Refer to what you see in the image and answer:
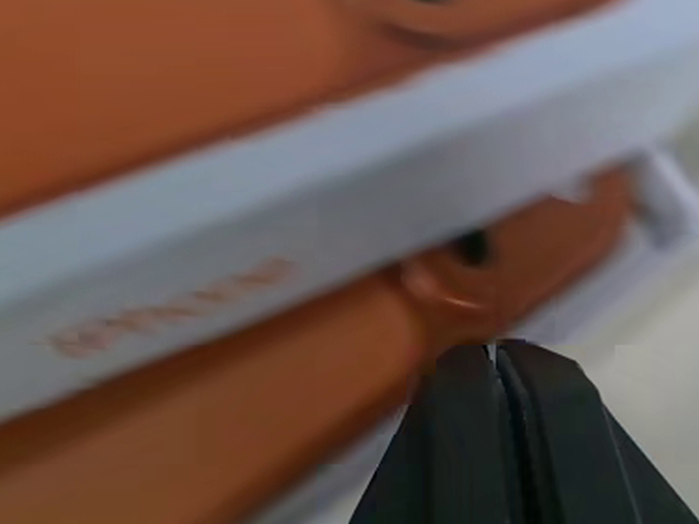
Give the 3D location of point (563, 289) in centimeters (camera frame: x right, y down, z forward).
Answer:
(3.4, 0.4, 11.2)

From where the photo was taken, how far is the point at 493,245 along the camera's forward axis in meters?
0.11

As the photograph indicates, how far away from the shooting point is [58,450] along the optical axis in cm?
10.1

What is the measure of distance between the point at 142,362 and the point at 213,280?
18mm

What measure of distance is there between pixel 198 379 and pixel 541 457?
5.3 cm

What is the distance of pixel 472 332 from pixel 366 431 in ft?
0.07

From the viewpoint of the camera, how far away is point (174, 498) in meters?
0.10

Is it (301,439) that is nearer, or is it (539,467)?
(539,467)

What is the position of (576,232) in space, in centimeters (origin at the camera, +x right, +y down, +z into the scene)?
(3.5, -0.5, 11.2)

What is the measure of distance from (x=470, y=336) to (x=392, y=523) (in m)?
0.04

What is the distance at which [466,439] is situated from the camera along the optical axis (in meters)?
0.07

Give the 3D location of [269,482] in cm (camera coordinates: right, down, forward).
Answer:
(-1.1, 3.0, 10.0)

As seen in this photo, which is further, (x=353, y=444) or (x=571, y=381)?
(x=353, y=444)

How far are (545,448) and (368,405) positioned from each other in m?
0.04

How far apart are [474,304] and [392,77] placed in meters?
0.03

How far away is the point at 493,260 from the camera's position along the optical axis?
0.11 metres

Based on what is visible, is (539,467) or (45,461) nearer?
(539,467)

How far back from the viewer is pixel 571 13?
92mm

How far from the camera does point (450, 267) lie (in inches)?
4.20

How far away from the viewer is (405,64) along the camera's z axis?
9.2cm

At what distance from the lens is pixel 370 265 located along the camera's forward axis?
0.11 meters
